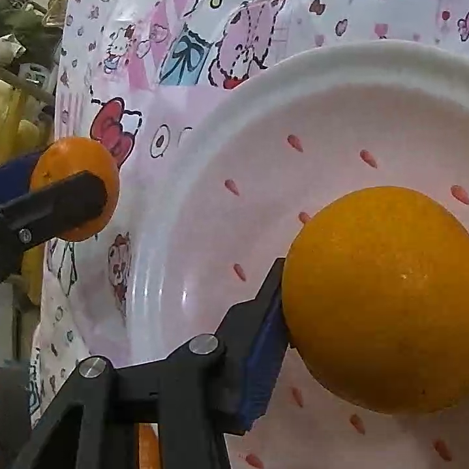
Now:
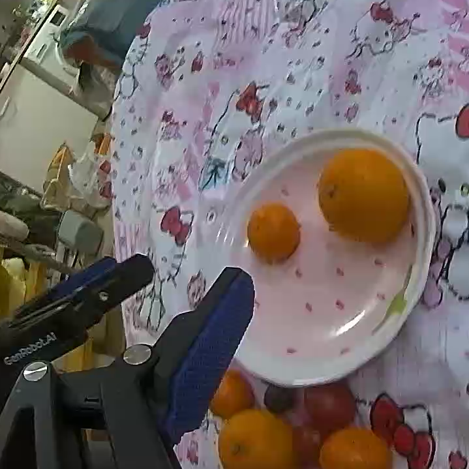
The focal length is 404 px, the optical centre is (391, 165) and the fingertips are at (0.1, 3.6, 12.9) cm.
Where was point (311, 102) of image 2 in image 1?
out of view
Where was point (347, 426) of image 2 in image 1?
out of view
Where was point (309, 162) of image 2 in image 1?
[355, 102]
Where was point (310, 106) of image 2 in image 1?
out of view
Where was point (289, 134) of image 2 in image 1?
[332, 25]
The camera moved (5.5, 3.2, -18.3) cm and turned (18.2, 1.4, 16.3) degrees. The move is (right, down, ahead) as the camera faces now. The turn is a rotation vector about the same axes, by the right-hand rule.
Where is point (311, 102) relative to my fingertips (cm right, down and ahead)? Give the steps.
In image 1: out of view, so can't triangulate
Depth by eye ~ 35.7 cm
Right of the camera ~ -7.2 cm
Down from the camera ~ -5.7 cm
Offset = (right, down, depth) - fingertips = (-7.2, -5.7, 35.7) - (0.1, 3.6, 12.9) = (-7.3, -9.3, 22.8) cm
Between the fingers? no
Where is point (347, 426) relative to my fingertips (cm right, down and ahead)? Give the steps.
In image 1: out of view, so can't triangulate
Depth by eye ~ 21.5 cm
Right of the camera ~ -2.8 cm
Down from the camera ~ 16.5 cm
Offset = (right, down, depth) - fingertips = (-2.8, 16.5, 21.5) - (0.1, 3.6, 12.9) = (-2.9, 12.9, 8.6) cm
Between the fingers? no
